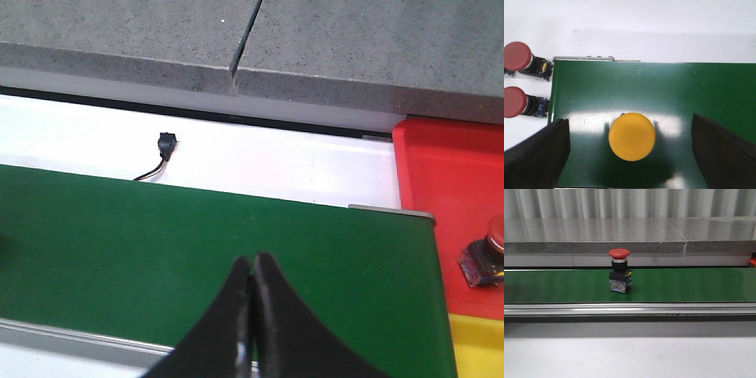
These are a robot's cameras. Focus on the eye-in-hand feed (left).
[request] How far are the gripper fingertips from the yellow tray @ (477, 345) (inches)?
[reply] About 12.8 in
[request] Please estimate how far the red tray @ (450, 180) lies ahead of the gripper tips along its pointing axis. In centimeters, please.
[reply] About 34.8 cm
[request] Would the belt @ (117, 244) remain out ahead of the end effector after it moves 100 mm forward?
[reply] Yes
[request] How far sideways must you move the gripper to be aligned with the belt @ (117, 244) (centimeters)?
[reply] 12.0 cm left
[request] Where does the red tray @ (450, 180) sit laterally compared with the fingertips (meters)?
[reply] 0.238 m right
